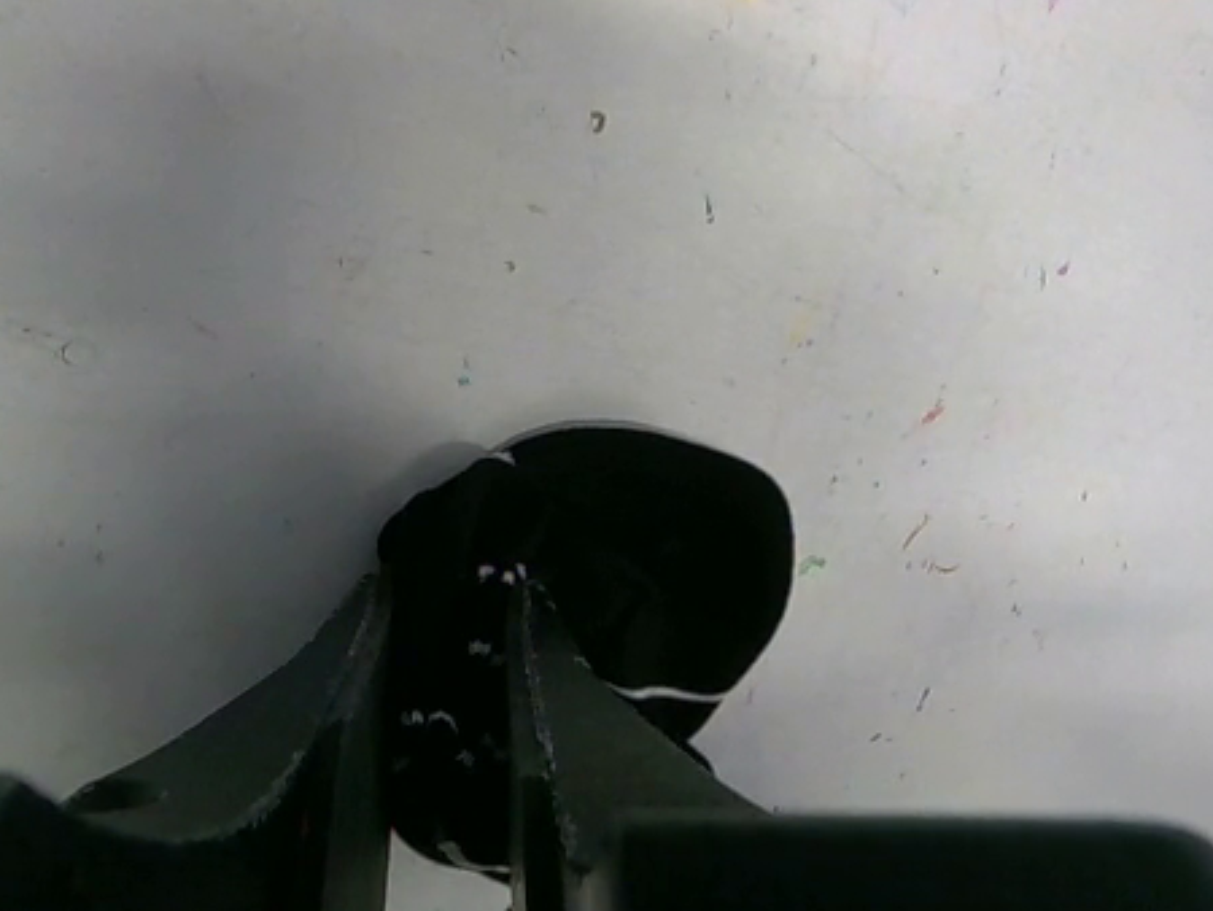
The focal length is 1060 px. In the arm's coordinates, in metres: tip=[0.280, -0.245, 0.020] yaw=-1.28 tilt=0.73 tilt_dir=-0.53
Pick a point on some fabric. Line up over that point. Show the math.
Fabric: pixel (656, 540)
Spot straight below the gripper: (448, 595)
Gap right in the image ≈ 0.040 m
Gap up in the image ≈ -0.002 m
Image right, in the arm's axes = (cos(yaw), sin(yaw)) = (cos(-1.28), sin(-1.28)) = (0.287, -0.958)
Image up, in the arm's axes = (-sin(yaw), cos(yaw)) = (0.958, 0.287)
Move = gap right · image right + gap up · image up = 0.040 · (0.287, -0.958) + (-0.002) · (0.958, 0.287) = (0.010, -0.039) m
Target = tip + move = (0.280, -0.245) + (0.010, -0.039) = (0.290, -0.284) m
Distance to move = √(0.010² + (-0.039)²) = 0.040 m
Lined up before the move (within 0.02 m)? 0.040 ≥ 0.02, so no
